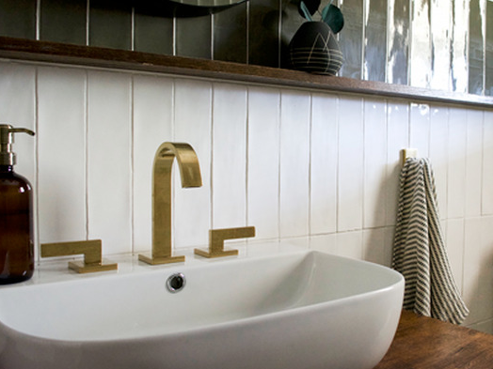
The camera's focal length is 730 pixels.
**From the camera's viewpoint, is the point at <434, 11> closer in than the point at <290, 153>?
(A) Yes (B) No**
B

**depth from camera for the striped hand towel @ <424, 248>
(A) 1.75 meters (B) 1.20 meters (C) 0.82 meters (D) 2.55 meters**
A

**At what distance from the camera does the point at <331, 171> appear?
(A) 1.70 meters (B) 1.02 meters (C) 0.61 meters**
A

**Need depth of the point at <248, 90> from the camera.
(A) 0.86 meters (B) 1.57 meters**
B

